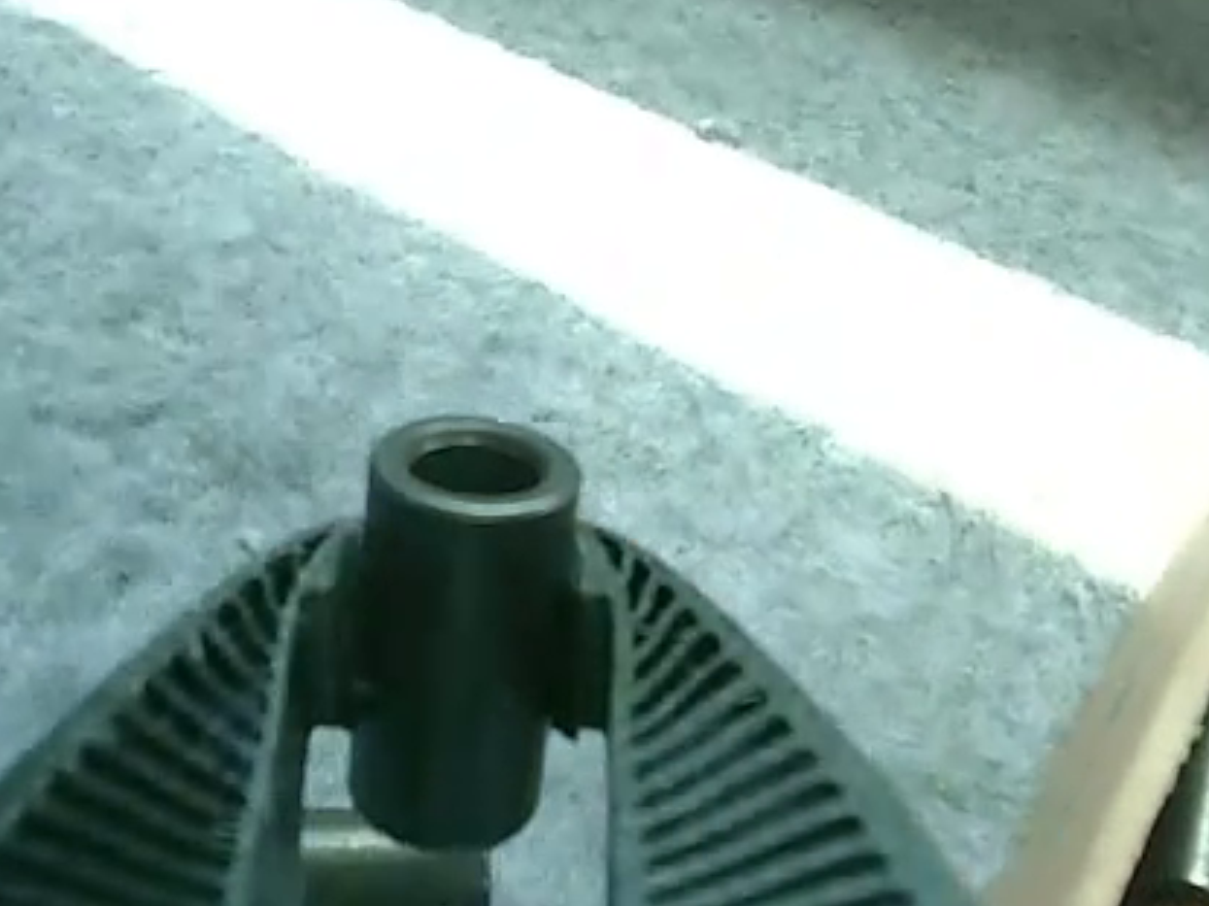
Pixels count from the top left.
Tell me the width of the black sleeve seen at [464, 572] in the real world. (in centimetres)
Around 2 centimetres.

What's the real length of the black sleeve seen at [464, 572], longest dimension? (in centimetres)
Around 4 centimetres.

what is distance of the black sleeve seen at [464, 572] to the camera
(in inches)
Around 4 inches.

